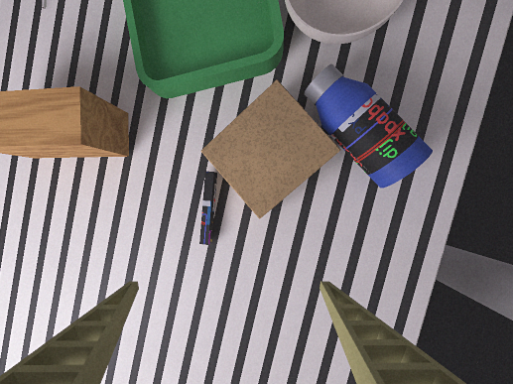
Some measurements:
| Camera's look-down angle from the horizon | 86 degrees |
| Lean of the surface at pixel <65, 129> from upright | 90 degrees |
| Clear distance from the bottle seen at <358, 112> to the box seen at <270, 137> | 0.006 m |
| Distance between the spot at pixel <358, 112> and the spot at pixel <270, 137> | 0.067 m |
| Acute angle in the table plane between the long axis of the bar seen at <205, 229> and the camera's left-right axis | 85 degrees |
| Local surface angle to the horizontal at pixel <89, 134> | 90 degrees |
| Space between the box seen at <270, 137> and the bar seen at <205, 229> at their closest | 0.005 m |
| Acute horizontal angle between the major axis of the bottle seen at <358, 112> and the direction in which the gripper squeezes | 47 degrees |
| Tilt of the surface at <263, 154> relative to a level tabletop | 0 degrees |
